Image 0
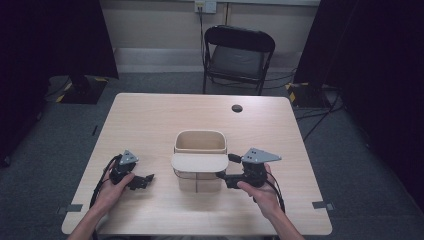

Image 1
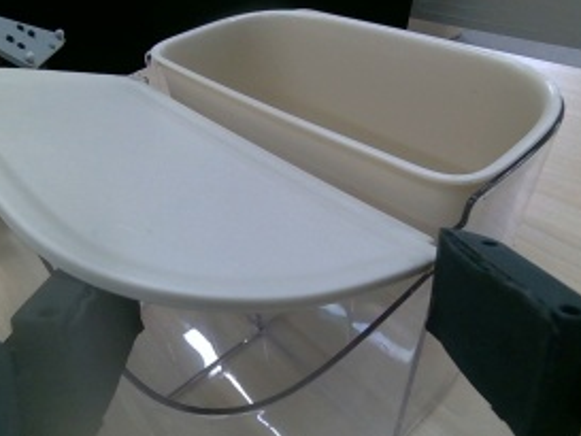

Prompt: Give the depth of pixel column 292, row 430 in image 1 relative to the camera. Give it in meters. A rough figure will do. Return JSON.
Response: {"answer_m": 0.21}

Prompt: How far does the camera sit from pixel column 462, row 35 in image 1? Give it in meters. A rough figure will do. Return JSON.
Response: {"answer_m": 1.80}

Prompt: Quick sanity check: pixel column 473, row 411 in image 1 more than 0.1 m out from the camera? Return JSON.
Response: {"answer": true}

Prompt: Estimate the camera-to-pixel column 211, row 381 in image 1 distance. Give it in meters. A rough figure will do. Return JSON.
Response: {"answer_m": 0.23}

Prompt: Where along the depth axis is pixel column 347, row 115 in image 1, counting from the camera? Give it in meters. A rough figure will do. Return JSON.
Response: {"answer_m": 0.23}

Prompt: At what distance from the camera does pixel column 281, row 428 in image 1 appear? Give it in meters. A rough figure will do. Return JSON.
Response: {"answer_m": 0.21}

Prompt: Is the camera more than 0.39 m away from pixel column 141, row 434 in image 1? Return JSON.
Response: {"answer": false}

